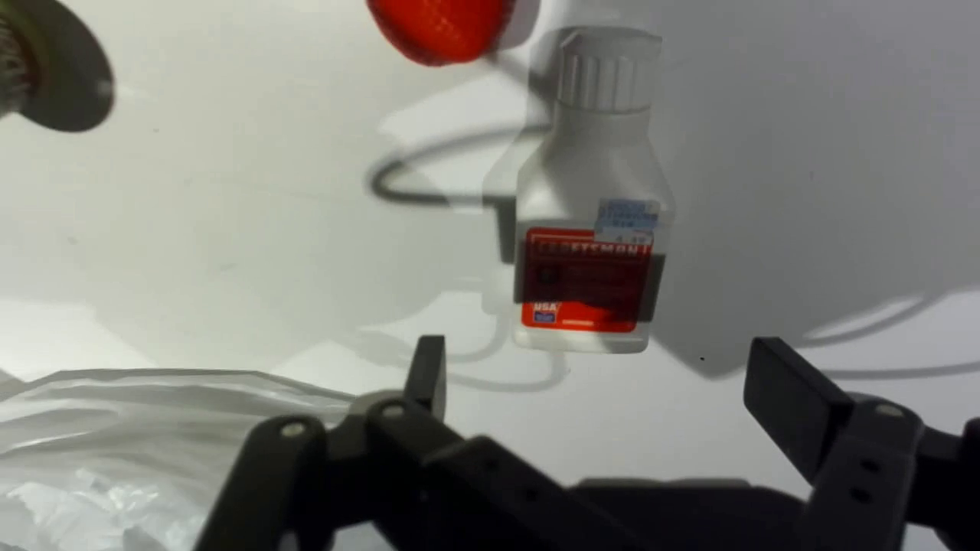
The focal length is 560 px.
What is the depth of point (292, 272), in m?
0.26
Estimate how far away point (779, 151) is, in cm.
21.3
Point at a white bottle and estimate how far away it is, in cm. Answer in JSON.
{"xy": [593, 192], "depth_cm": 19.4}
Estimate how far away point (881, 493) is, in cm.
8.5
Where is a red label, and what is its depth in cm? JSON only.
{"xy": [583, 274], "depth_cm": 20.8}
